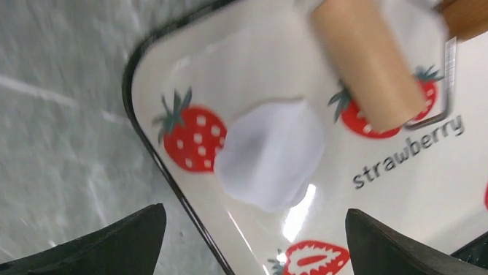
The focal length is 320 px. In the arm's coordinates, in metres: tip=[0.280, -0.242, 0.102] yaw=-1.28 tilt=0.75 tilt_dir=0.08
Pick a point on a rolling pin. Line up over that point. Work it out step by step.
Rolling pin: pixel (351, 25)
Where the gripper would land: (238, 184)
Error right in the image ≈ 0.070 m
Error up in the image ≈ 0.104 m
Image right, in the arm's axes = (cos(yaw), sin(yaw)) = (cos(-1.28), sin(-1.28)) = (0.287, -0.958)
Image up, in the arm's axes = (-sin(yaw), cos(yaw)) = (0.958, 0.287)
Move = error right × image right + error up × image up = 0.070 × (0.287, -0.958) + 0.104 × (0.958, 0.287) = (0.120, -0.037) m
Goal = tip + move = (0.280, -0.242) + (0.120, -0.037) = (0.400, -0.279) m
Length of the move = √(0.120² + (-0.037)²) = 0.126 m
Lined up before moving (within 0.02 m)? 0.126 ≥ 0.02, so no
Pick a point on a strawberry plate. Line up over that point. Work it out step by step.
Strawberry plate: pixel (443, 178)
Where the gripper would land: (238, 184)
Error right in the image ≈ 0.180 m
Error up in the image ≈ -0.003 m
Image right, in the arm's axes = (cos(yaw), sin(yaw)) = (cos(-1.28), sin(-1.28)) = (0.287, -0.958)
Image up, in the arm's axes = (-sin(yaw), cos(yaw)) = (0.958, 0.287)
Move = error right × image right + error up × image up = 0.180 × (0.287, -0.958) + (-0.003) × (0.958, 0.287) = (0.049, -0.173) m
Goal = tip + move = (0.280, -0.242) + (0.049, -0.173) = (0.329, -0.415) m
Length of the move = √(0.049² + (-0.173)²) = 0.180 m
Lined up before moving (within 0.02 m)? 0.180 ≥ 0.02, so no
